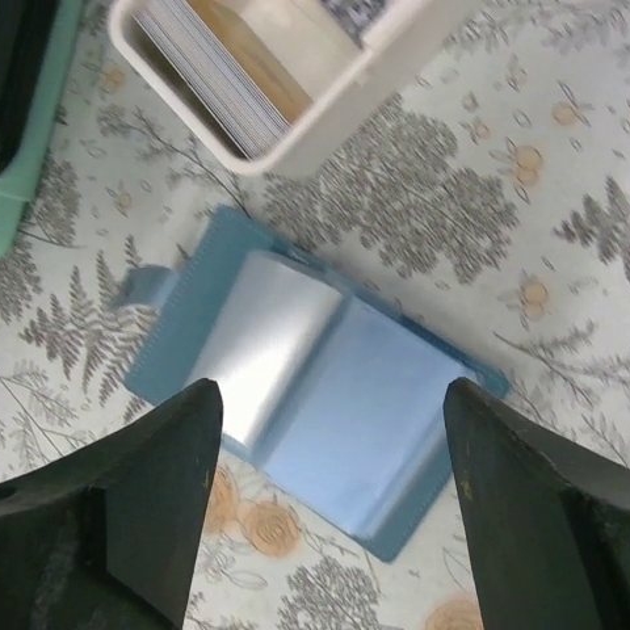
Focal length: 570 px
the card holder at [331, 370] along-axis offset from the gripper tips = 7cm
